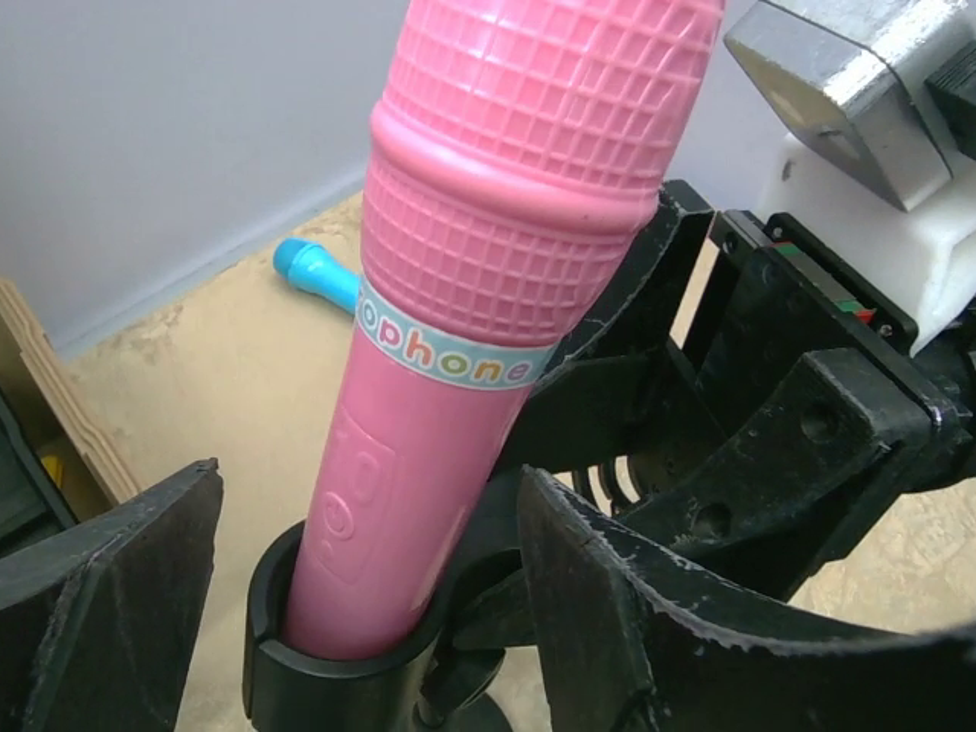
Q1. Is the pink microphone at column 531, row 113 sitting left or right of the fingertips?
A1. right

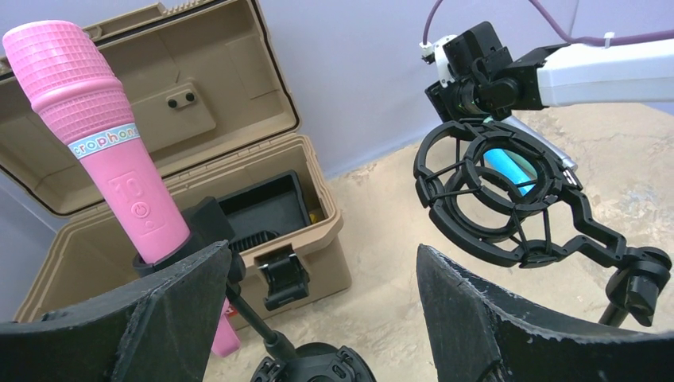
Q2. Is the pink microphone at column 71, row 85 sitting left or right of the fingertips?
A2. left

